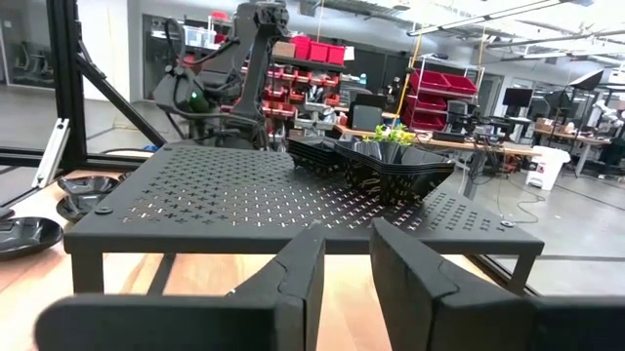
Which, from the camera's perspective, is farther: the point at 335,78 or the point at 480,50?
the point at 480,50

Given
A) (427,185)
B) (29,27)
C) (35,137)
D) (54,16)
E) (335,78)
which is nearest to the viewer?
(427,185)

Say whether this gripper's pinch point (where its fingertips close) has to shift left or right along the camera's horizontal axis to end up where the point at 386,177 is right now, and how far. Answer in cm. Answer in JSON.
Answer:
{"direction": "right", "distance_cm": 5.0}

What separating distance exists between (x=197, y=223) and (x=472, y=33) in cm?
530.4

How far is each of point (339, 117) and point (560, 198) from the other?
335.2cm

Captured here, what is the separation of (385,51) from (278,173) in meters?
4.413

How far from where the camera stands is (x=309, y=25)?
4400mm

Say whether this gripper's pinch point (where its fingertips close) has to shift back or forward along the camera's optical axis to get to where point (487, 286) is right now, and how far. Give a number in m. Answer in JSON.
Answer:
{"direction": "back", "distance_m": 0.049}

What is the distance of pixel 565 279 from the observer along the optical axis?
6.926 ft

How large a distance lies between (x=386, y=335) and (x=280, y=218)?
8.18 inches

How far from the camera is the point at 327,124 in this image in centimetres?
232.2

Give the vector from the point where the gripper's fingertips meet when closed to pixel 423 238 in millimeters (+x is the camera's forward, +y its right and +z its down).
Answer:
(112, 67, 25)

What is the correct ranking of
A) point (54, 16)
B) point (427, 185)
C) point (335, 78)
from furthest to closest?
point (335, 78) → point (54, 16) → point (427, 185)

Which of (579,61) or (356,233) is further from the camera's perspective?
(579,61)

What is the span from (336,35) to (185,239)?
4703 millimetres

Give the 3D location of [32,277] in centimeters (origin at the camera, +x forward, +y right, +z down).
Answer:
(34.1, -30.6, 11.0)

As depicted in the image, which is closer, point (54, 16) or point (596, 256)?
point (54, 16)

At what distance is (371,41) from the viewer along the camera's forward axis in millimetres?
4469

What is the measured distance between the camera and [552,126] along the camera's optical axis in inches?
162.39

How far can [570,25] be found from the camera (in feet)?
13.651

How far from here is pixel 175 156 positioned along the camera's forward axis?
0.325m

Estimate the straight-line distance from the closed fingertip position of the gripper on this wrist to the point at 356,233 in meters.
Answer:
0.111

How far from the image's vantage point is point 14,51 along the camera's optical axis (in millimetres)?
4191

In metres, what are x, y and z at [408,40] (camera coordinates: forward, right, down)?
(4.507, 1.370, -1.958)

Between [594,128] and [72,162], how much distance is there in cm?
551.5

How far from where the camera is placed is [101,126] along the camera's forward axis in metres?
3.536

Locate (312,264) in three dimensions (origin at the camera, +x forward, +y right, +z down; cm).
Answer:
(7.0, 0.0, 2.0)
